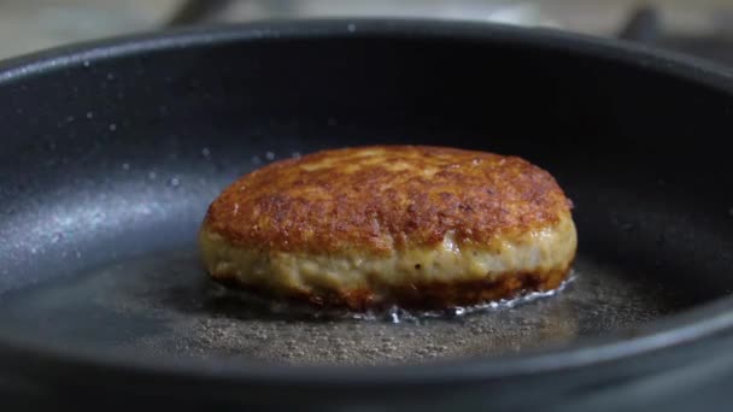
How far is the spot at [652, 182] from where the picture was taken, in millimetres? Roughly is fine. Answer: 491 mm
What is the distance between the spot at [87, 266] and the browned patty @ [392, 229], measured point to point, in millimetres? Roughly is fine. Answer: 98 mm
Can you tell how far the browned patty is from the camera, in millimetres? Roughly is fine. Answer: 427 mm
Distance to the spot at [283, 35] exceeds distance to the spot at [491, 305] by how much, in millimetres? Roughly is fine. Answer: 84 mm
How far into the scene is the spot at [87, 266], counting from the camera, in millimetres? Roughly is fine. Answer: 475 mm
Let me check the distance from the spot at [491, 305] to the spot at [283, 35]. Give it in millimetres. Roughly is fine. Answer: 128 mm
